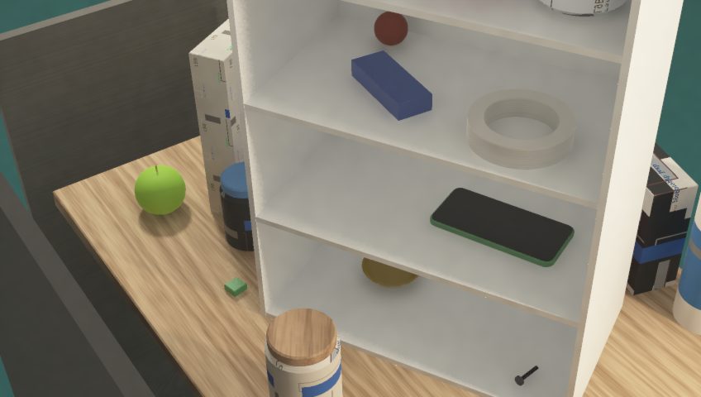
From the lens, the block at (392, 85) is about 107.7 centimeters away.
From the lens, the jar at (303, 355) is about 106.7 centimeters away.
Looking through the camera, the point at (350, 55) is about 117.0 centimeters away.
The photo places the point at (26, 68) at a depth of 154.2 centimeters.
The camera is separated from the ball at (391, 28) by 115.6 centimeters.
